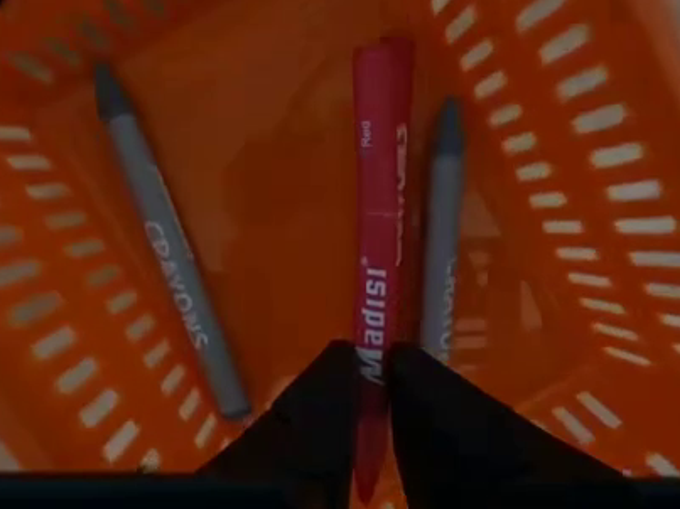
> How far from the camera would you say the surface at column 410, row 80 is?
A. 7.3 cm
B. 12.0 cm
B
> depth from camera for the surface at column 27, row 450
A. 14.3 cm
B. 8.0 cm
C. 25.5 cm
B
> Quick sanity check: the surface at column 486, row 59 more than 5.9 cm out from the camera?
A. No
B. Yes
B
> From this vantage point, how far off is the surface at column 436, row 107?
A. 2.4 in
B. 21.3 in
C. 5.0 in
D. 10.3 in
C
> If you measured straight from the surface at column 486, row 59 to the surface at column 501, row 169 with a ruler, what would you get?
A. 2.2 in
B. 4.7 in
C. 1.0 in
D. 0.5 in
C
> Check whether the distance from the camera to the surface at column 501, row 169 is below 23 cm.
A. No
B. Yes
B
